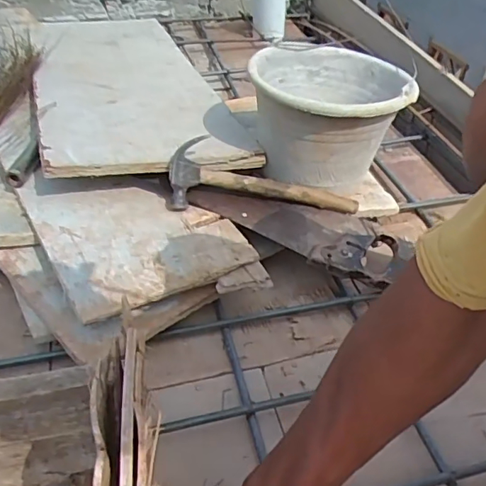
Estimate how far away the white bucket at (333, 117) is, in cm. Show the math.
Endpoints: (255, 96), (419, 96)
Real size ≈ 24.2 cm
Size in the image = 419 - 255 = 164 px
Focal length ≈ 510 px
Depth = focal length × real size / size in the image = 510 × 24.2 / 164 = 75.3 cm
